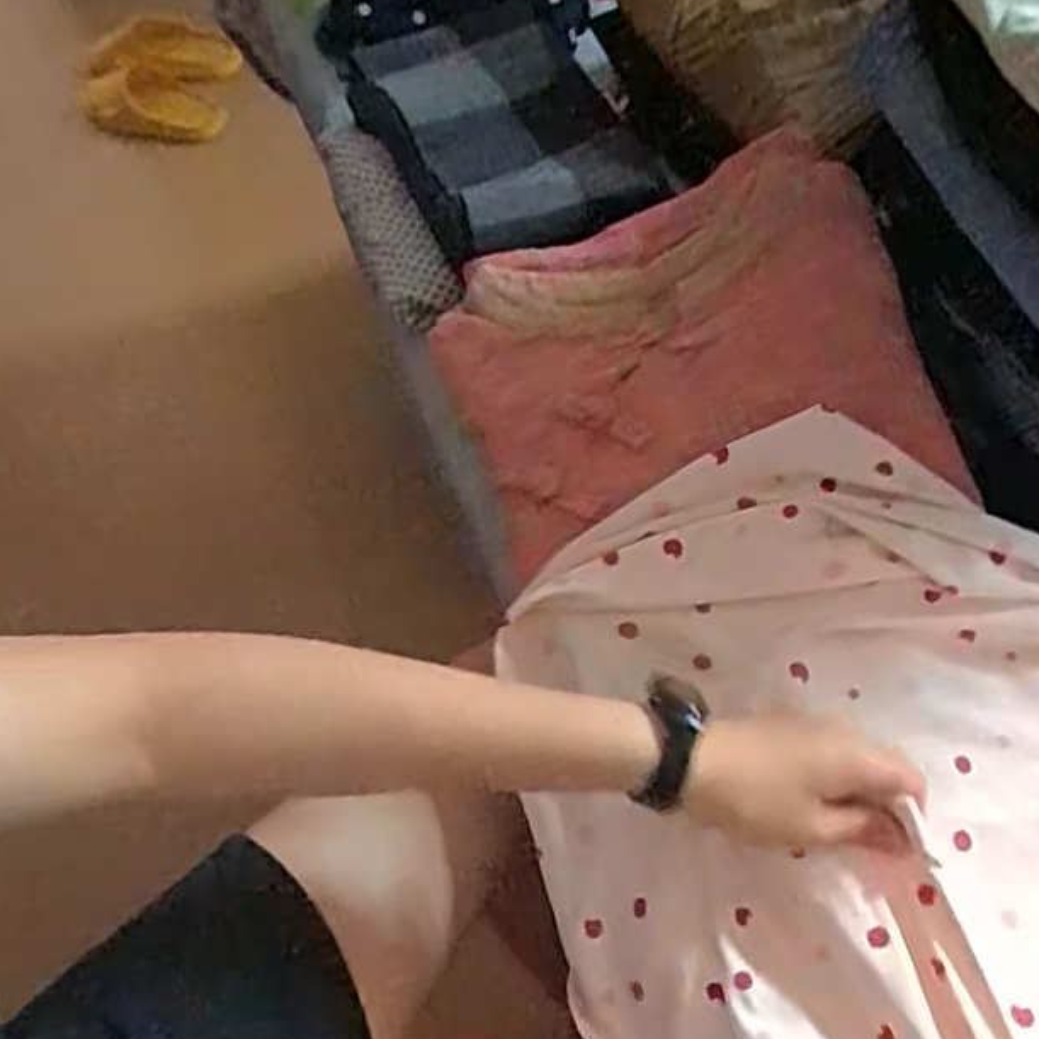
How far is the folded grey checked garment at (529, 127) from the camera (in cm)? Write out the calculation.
Endpoints: (433, 29), (572, 243)
Physical size ≈ 17.5 cm
Apparent size = √((572 − 433)² + (243 − 29)²) = 255 px
Focal length ≈ 1060 px
Distance = focal length × physical size / apparent size = 1060 × 17.5 / 255 = 72.7 cm
